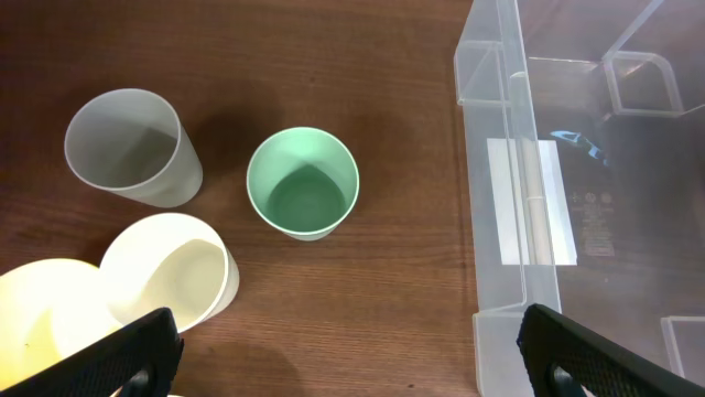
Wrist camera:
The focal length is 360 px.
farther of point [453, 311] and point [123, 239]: Point [453, 311]
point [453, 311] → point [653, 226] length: 21.8 cm
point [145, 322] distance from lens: 8.2 cm
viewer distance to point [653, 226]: 34.1 cm
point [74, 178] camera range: 32.1 cm
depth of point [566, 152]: 35.7 cm
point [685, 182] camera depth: 35.7 cm
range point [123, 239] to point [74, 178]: 14.9 cm
